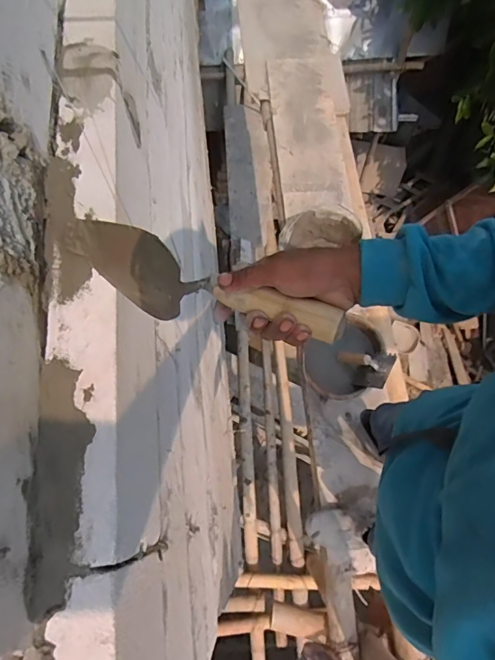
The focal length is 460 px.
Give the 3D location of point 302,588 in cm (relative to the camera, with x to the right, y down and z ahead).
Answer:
(30.0, 141.6, 250.1)

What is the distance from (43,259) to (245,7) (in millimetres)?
1819

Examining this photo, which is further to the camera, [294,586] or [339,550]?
[294,586]

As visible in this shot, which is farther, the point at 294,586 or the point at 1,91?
the point at 294,586

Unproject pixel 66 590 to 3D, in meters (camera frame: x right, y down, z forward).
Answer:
(-0.159, 0.229, 0.402)

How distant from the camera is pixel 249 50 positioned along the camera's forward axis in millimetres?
1870

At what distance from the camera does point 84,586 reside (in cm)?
40.3

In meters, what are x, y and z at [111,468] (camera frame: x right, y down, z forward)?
(-0.131, 0.133, 0.440)

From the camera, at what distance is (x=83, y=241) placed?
1.621 ft

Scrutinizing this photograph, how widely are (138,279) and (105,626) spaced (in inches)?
12.48

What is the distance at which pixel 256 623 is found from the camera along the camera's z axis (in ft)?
8.21

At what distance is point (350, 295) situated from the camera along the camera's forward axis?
1.345 feet

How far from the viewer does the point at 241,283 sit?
41.1 cm

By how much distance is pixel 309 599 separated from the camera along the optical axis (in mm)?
2421

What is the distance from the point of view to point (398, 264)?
39.3 cm

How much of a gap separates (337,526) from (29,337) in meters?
0.98

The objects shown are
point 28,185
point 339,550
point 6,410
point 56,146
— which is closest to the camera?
point 6,410

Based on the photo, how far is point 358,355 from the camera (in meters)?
1.22

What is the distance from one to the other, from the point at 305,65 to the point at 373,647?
1.90 meters

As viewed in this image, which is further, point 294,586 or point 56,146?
point 294,586

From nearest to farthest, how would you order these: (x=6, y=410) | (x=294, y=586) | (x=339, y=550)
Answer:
(x=6, y=410)
(x=339, y=550)
(x=294, y=586)

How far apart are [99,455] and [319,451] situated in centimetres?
95.3

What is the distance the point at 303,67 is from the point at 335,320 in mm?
1653
